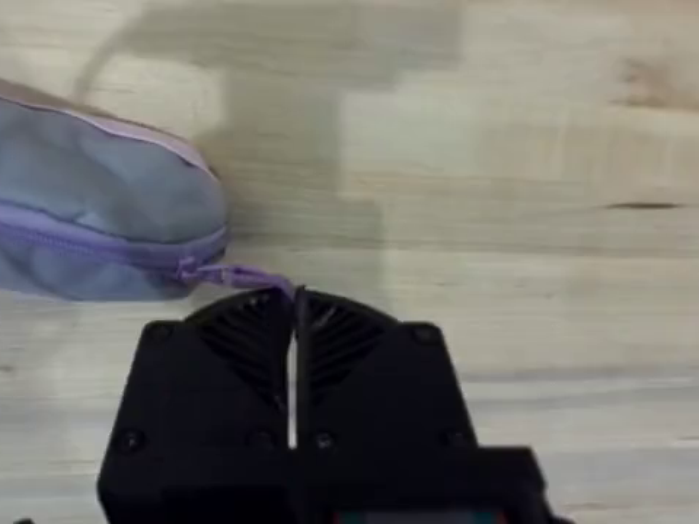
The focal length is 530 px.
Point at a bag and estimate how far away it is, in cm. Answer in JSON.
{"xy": [26, 197], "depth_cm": 20.0}
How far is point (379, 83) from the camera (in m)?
0.281
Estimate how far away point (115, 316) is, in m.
0.292
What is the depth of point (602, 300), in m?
0.351
